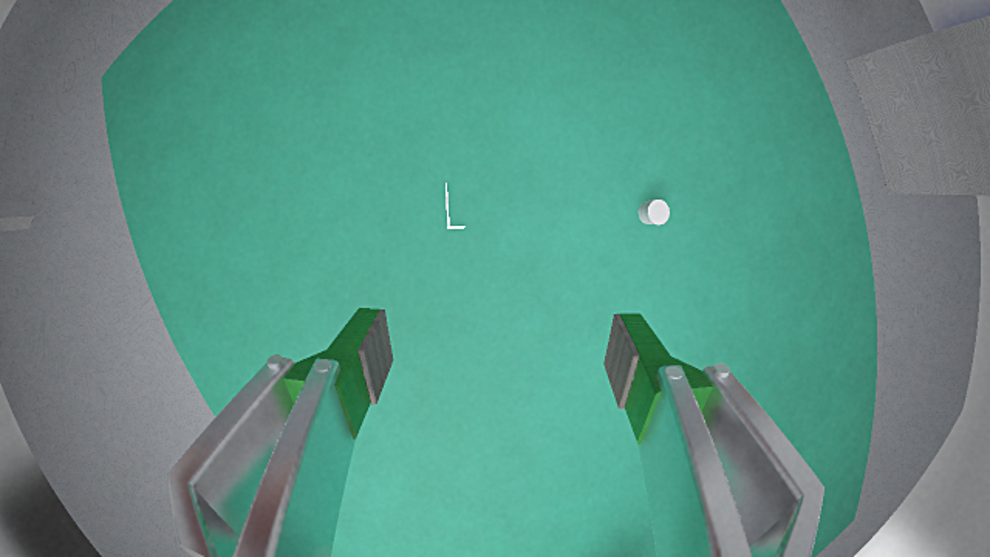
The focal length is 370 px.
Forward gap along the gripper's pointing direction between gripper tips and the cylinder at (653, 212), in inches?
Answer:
7.9 inches.
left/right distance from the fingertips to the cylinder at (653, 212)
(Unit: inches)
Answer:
Right: 5.3 inches.
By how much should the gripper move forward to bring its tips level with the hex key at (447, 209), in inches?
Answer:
8.0 inches.
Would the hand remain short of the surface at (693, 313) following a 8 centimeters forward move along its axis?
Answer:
Yes.
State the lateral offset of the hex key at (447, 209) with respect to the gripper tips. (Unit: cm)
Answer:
Left: 4.6 centimeters.
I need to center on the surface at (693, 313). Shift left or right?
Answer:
Right.
